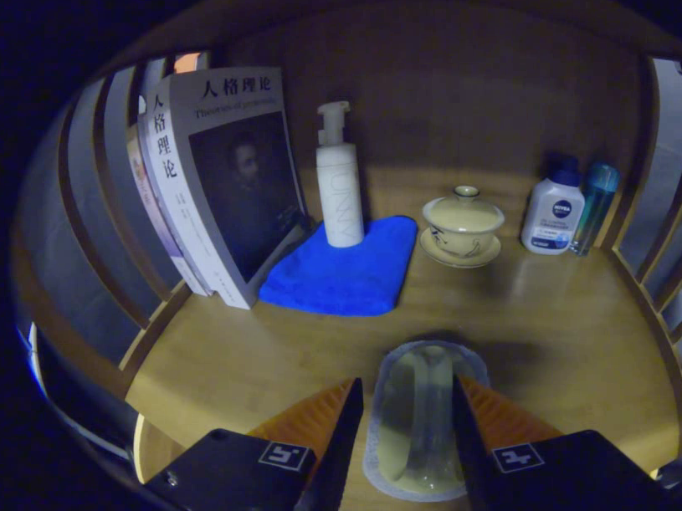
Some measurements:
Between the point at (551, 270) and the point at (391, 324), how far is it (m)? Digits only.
0.189
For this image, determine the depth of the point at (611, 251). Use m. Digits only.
0.207
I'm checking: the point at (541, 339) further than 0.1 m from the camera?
yes
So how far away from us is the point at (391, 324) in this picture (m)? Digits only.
0.210
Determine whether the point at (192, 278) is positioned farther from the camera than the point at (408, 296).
yes
